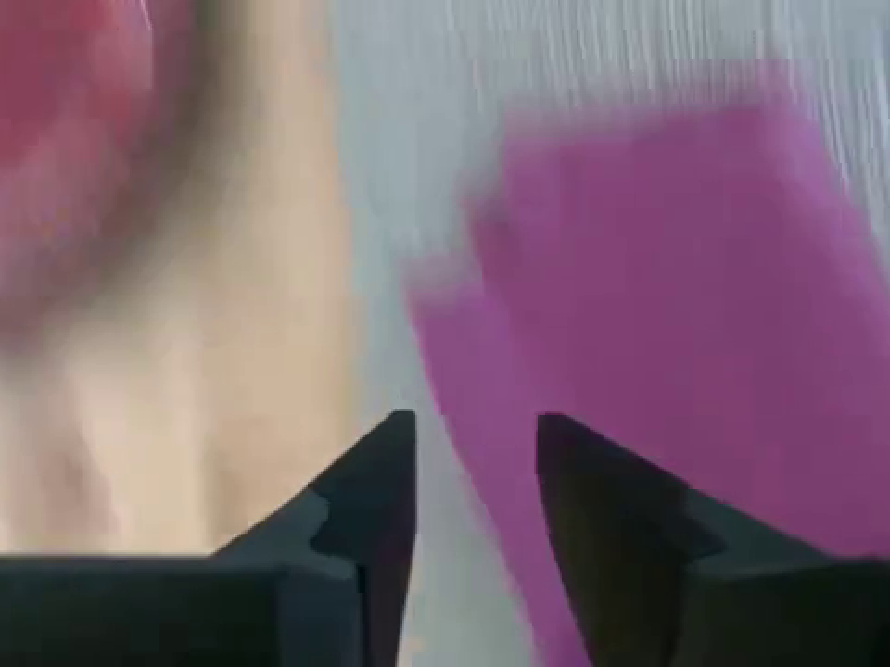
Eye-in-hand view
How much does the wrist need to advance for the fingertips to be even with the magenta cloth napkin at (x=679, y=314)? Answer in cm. 5.3
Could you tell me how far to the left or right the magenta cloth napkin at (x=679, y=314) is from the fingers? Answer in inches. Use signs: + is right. 2.1
